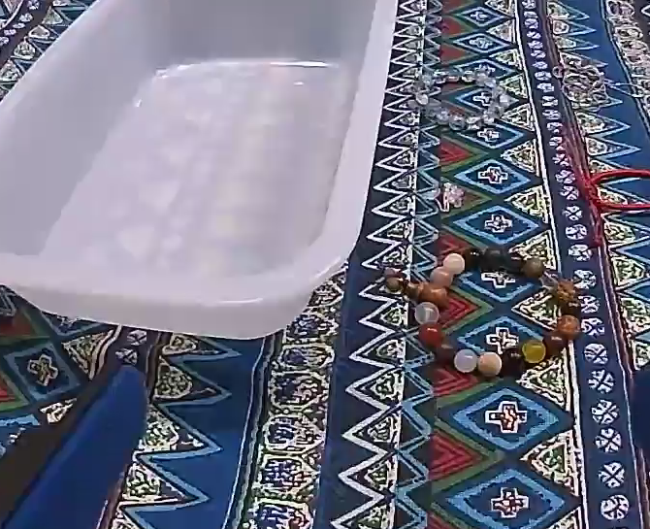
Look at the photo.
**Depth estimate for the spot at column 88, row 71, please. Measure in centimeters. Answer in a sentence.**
Along the camera's viewing axis, the spot at column 88, row 71 is 35.6 cm out.

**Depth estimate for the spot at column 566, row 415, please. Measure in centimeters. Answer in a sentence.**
Along the camera's viewing axis, the spot at column 566, row 415 is 22.4 cm out.

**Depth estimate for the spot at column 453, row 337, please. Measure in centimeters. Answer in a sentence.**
Along the camera's viewing axis, the spot at column 453, row 337 is 25.8 cm out.

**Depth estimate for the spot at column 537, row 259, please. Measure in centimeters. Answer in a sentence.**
Along the camera's viewing axis, the spot at column 537, row 259 is 27.2 cm out.

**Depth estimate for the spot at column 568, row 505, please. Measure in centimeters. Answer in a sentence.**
Along the camera's viewing axis, the spot at column 568, row 505 is 20.0 cm out.

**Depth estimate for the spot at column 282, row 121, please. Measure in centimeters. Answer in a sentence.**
Along the camera's viewing axis, the spot at column 282, row 121 is 37.0 cm out.

